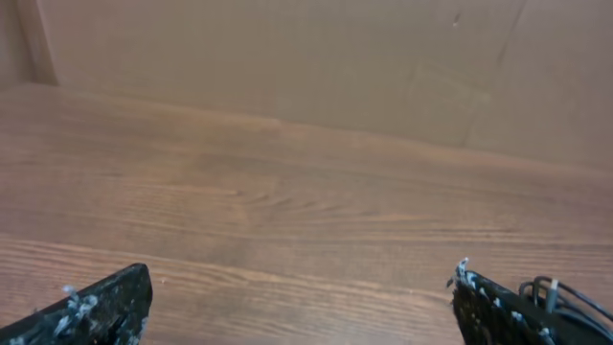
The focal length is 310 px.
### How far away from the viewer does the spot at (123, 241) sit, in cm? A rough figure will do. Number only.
31

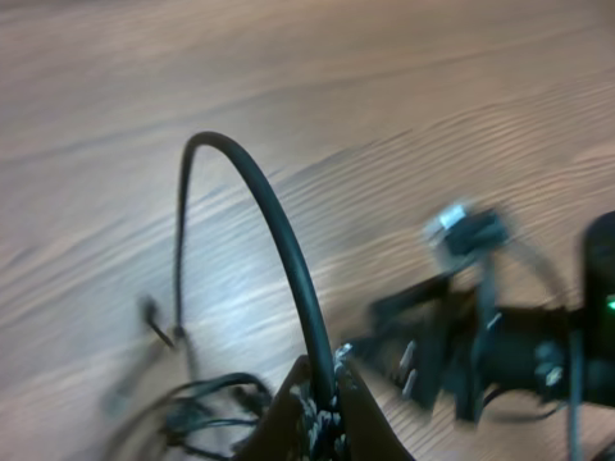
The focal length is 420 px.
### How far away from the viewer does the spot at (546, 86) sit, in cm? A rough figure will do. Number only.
65

